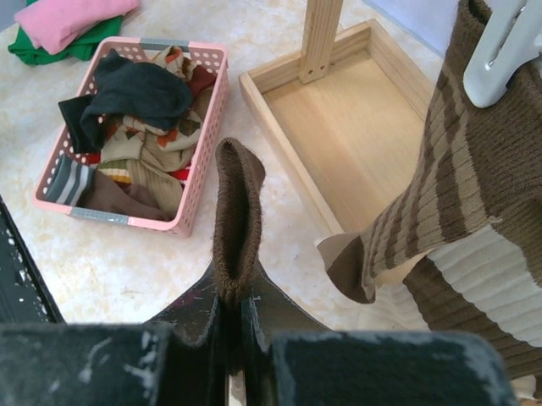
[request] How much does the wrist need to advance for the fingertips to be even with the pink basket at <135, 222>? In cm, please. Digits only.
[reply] 19.6
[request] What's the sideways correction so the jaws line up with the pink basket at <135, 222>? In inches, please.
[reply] 5.3 left
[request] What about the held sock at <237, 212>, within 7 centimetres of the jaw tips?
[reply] Yes.
